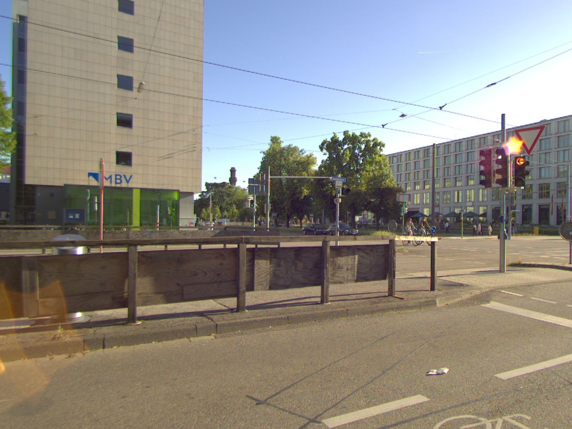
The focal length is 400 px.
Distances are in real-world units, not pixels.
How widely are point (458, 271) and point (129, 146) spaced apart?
3385cm

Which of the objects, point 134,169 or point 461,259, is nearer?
point 461,259

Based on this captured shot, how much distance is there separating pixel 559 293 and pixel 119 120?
4258 cm

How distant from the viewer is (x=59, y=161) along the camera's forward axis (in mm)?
35286

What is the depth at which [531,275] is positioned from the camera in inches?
383

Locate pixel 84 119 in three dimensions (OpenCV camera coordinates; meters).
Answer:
(-17.20, -7.82, 36.06)

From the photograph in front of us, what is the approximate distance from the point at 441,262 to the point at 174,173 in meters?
30.7

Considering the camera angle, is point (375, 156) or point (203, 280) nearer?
point (203, 280)

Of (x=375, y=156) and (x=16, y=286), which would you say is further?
(x=375, y=156)

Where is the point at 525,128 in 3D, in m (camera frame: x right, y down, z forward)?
(6.60, -2.26, 10.38)

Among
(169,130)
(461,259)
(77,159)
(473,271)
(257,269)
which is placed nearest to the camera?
(257,269)

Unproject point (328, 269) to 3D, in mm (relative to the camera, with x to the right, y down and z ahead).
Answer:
(721, 875, 6539)

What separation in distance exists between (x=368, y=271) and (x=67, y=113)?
36.0 meters

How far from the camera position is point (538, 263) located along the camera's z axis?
1217 cm

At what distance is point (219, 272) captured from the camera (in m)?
5.74

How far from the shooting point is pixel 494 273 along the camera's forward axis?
9967 mm

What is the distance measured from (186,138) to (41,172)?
478 inches

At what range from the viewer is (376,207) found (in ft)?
199

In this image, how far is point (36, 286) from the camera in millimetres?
4852

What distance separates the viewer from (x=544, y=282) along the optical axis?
29.4 feet

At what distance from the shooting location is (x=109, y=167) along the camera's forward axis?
121ft

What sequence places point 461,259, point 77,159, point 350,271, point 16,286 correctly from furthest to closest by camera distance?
1. point 77,159
2. point 461,259
3. point 350,271
4. point 16,286

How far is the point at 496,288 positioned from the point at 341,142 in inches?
2429
